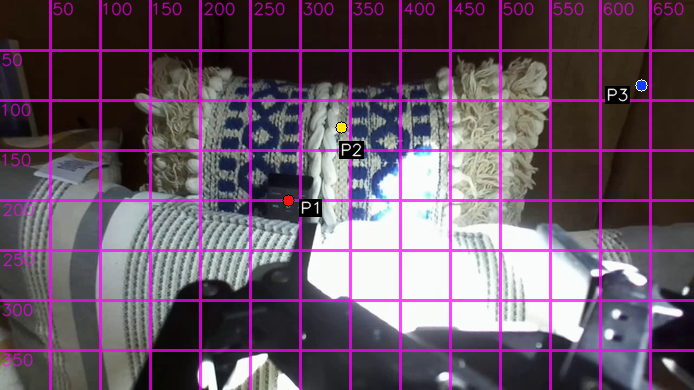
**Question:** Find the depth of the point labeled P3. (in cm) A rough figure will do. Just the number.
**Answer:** 51

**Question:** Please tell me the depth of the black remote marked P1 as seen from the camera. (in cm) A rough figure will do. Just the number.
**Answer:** 40

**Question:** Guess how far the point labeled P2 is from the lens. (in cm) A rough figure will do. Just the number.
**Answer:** 42

